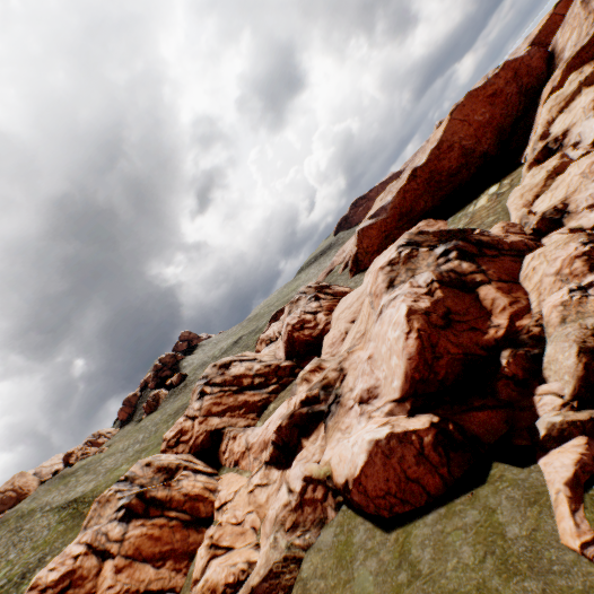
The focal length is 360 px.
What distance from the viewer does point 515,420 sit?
14340 millimetres

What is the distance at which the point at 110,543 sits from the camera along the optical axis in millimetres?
21725

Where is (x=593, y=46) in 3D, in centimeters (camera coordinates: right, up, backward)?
(2744, 2314, -3674)

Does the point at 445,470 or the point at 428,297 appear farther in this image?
the point at 428,297

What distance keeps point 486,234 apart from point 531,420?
43.9 ft

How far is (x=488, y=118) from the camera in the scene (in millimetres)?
53083

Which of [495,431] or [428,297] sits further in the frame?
[428,297]

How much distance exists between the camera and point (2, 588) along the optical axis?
37.1m

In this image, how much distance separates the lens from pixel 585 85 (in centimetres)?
3531

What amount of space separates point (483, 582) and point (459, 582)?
2.54ft

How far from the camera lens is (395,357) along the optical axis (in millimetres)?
18051

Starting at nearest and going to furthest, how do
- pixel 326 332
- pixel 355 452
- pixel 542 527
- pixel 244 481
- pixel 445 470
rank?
pixel 542 527, pixel 445 470, pixel 355 452, pixel 244 481, pixel 326 332

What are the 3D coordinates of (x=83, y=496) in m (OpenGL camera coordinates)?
(-30.34, -28.27, -47.96)

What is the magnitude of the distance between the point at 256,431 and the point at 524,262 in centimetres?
2324

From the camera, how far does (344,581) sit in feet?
44.9

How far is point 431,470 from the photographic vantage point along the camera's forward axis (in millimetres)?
14425

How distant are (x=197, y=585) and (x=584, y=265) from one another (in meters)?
23.9

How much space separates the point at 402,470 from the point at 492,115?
54.9m

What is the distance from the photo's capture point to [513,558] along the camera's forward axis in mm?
10618

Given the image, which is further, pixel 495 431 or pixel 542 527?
pixel 495 431

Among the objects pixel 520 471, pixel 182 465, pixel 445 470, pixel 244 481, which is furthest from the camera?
pixel 182 465

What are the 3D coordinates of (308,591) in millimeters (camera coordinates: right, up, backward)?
(477, -12200, -14375)

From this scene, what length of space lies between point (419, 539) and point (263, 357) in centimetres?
3288
